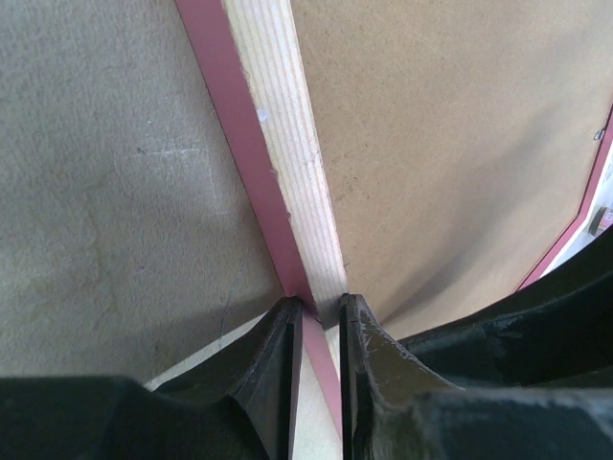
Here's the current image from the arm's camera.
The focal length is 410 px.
camera range to the point at <282, 218> = 124 mm
which farther the point at <456, 129> or the point at <565, 172> = the point at <565, 172>
measured distance the point at <577, 98> to the point at <233, 21> = 306 mm
the point at <224, 324> distance to camera = 140 mm
far object the point at <55, 301> vs the point at <577, 98> = the point at <577, 98>
distance from camera to the point at <233, 21> = 87 mm
direct distance the point at <565, 172>–the point at <55, 301> = 392 mm
